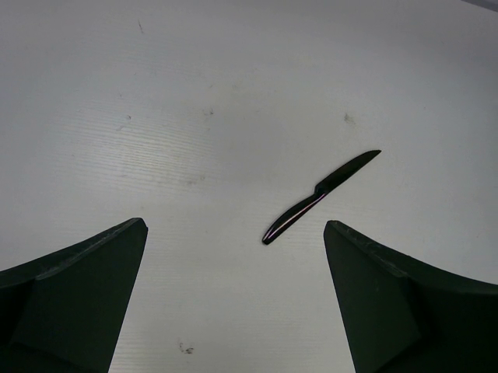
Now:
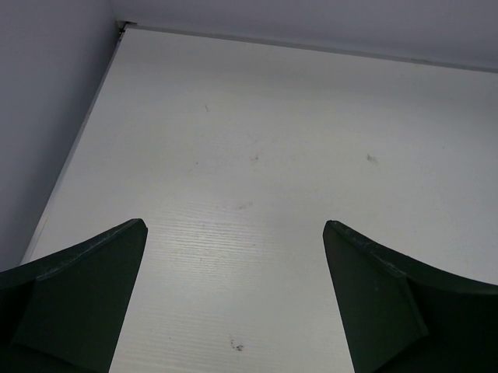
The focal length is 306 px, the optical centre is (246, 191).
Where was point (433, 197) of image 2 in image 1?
[405, 170]
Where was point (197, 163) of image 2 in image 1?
[129, 117]
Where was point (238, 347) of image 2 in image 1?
[188, 350]
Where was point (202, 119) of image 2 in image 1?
[135, 45]
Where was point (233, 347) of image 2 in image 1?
[182, 351]
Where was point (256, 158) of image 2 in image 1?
[211, 112]
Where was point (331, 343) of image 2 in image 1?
[286, 336]
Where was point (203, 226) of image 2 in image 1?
[141, 208]
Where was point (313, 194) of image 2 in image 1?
[280, 165]
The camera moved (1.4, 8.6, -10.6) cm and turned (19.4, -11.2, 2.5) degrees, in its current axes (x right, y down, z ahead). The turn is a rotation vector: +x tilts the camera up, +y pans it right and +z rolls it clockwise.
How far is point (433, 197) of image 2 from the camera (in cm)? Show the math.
In image 1: (405, 170)
Lens distortion: small
Corrected for the turn = (405, 170) rotated by (-19.4, 11.2, -2.5) degrees = (500, 271)
Disparity in y = 271 - 197 = 74 px
Pixels from centre = 271 - 191 = 80 px
Depth = (focal length * move down - pixels from centre * move ahead) / disparity = (306 * 8.6 - 80 * (-10.6)) / 74 = (2631.6 - (-848)) / 74 = 3479.6 / 74 = 47.0 cm
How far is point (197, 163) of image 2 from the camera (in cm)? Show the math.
In image 1: (129, 117)
Lens distortion: small
Corrected for the turn = (129, 117) rotated by (-19.4, 11.2, -2.5) degrees = (195, 227)
Disparity in y = 227 - 163 = 64 px
Pixels from centre = 227 - 191 = 36 px
Depth = (focal length * move down - pixels from centre * move ahead) / disparity = (306 * 8.6 - 36 * (-10.6)) / 64 = (2631.6 - (-381.6)) / 64 = 3013.2 / 64 = 47.1 cm
